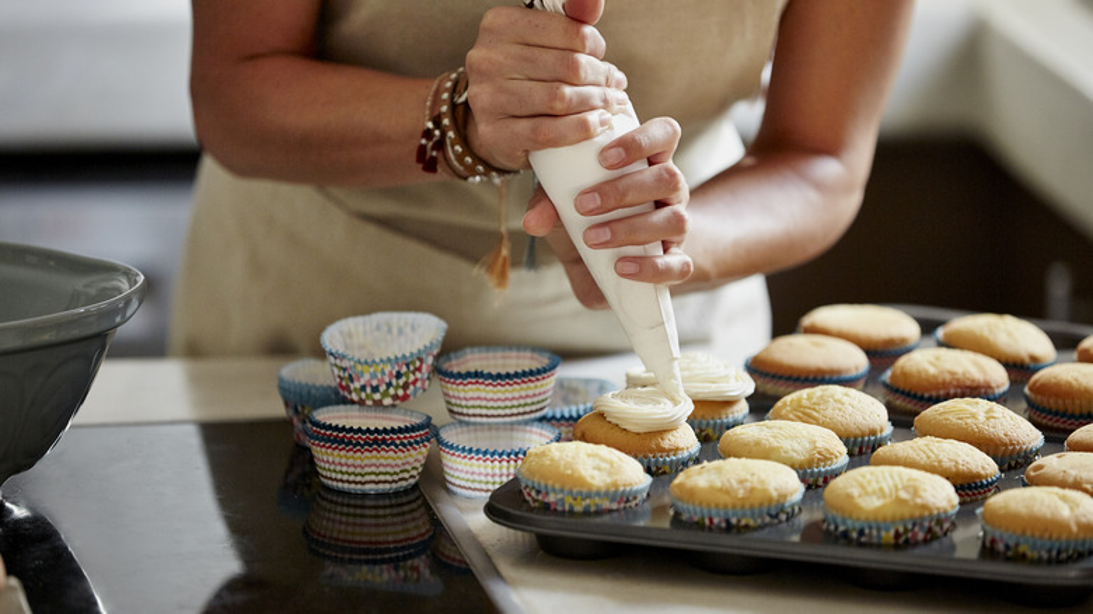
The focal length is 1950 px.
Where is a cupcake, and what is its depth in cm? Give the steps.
Position in the image: (889, 506)
Edge pixels: (824, 506), (959, 506)
Apparent size = 959 − 824 = 135 px
True size ≈ 6.5 cm
Distance from the camera = focal length × true size ÷ apparent size = 1950 × 6.5 ÷ 135 = 93.9 cm
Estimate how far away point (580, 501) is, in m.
0.971
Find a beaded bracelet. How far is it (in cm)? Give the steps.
Position in the image: (453, 133)
Edge pixels: (437, 77), (467, 180)
Apparent size = √((467 − 437)² + (180 − 77)²) = 107 px
True size ≈ 6.2 cm
Distance from the camera = focal length × true size ÷ apparent size = 1950 × 6.2 ÷ 107 = 113.0 cm
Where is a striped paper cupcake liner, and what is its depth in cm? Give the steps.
Position in the image: (383, 355)
Edge pixels: (331, 365), (443, 339)
Apparent size = √((443 − 331)² + (365 − 339)²) = 115 px
True size ≈ 6.7 cm
Distance from the camera = focal length × true size ÷ apparent size = 1950 × 6.7 ÷ 115 = 113.6 cm
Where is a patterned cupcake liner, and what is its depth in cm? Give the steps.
Position in the image: (890, 529)
Edge pixels: (824, 530), (954, 527)
Apparent size = √((954 − 824)² + (530 − 527)²) = 130 px
True size ≈ 6.3 cm
Distance from the camera = focal length × true size ÷ apparent size = 1950 × 6.3 ÷ 130 = 94.5 cm
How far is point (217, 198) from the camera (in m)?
1.485
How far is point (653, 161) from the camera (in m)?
1.053
